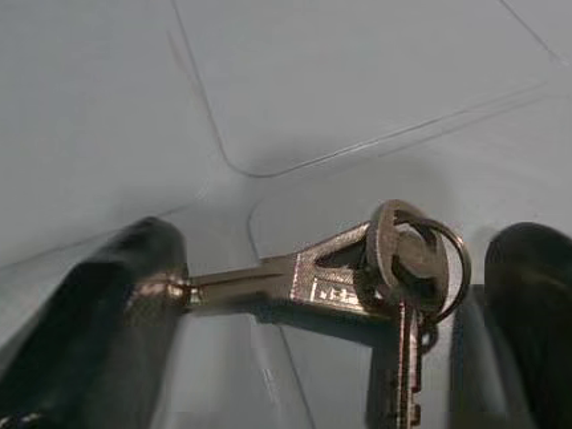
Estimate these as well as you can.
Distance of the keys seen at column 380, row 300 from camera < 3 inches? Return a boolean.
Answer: False
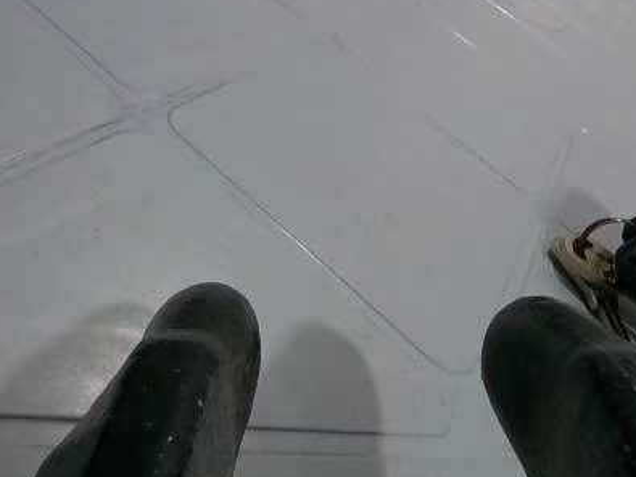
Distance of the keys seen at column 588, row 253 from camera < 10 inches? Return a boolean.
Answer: True
